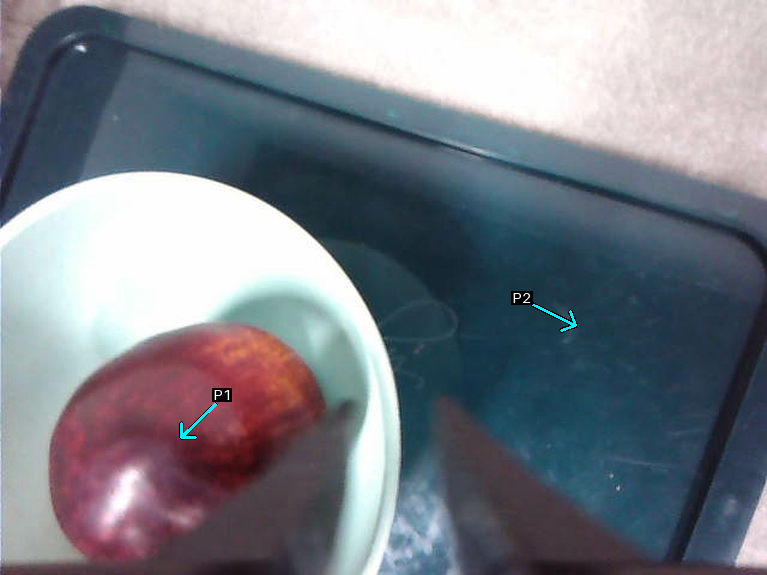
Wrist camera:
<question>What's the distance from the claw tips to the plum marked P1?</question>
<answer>1.8 inches</answer>
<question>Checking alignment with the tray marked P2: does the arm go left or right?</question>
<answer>right</answer>
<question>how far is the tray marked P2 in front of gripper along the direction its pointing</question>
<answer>1.4 inches</answer>
